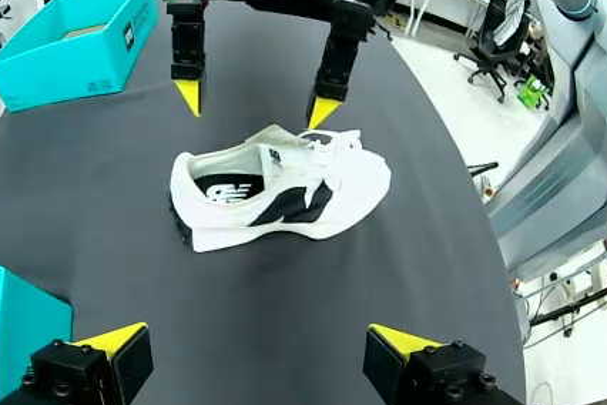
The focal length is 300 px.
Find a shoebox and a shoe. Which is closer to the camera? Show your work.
Shoebox: at (80, 44), depth ≈ 38.8 cm
Shoe: at (311, 183), depth ≈ 32.9 cm
Compare the depths: 32.9 < 38.8
Closer: shoe
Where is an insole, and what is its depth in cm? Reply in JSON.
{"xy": [225, 187], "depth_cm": 35.7}
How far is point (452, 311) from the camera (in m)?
0.345
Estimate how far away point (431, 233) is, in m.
0.403
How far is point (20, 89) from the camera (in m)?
0.429
